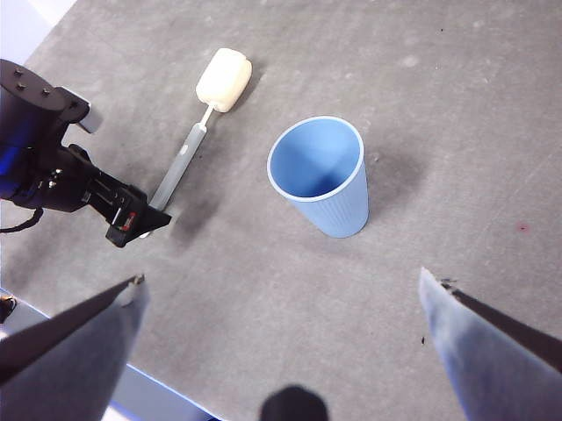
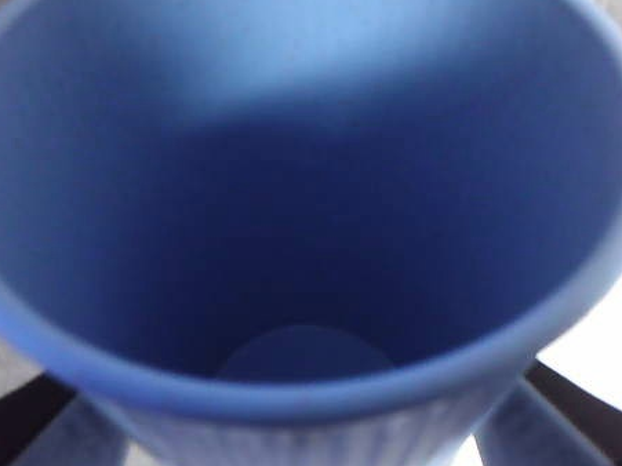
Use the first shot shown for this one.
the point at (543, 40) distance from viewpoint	430 millimeters.
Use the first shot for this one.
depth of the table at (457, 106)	428 millimeters.
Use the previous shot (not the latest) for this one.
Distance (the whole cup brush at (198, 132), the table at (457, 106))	316 millimeters.
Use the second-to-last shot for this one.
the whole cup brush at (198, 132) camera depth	525 millimeters.
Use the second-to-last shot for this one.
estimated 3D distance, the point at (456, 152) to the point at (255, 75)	299 millimeters.
